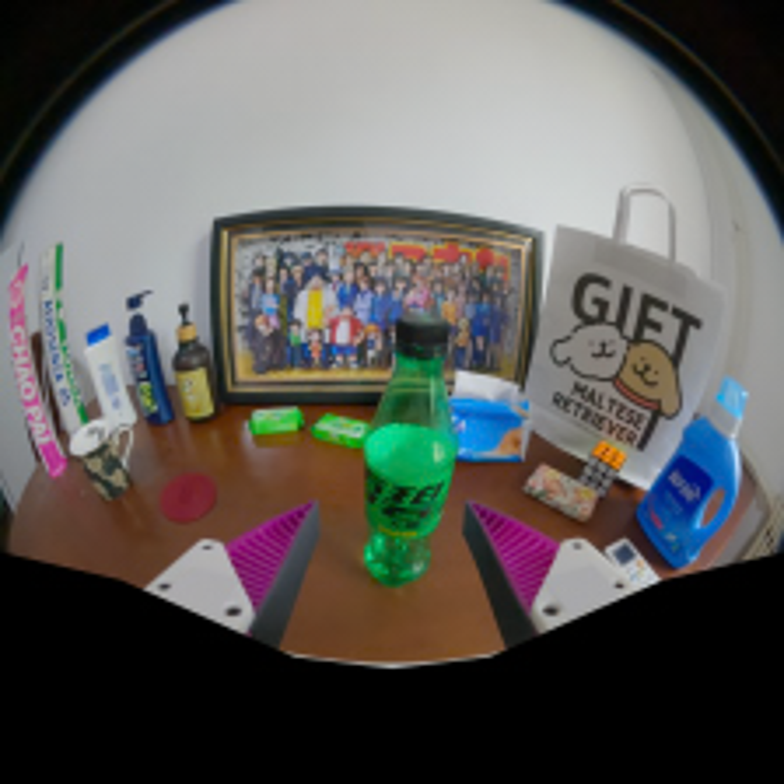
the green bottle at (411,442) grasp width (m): 0.057
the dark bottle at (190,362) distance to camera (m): 0.422
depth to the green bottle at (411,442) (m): 0.176
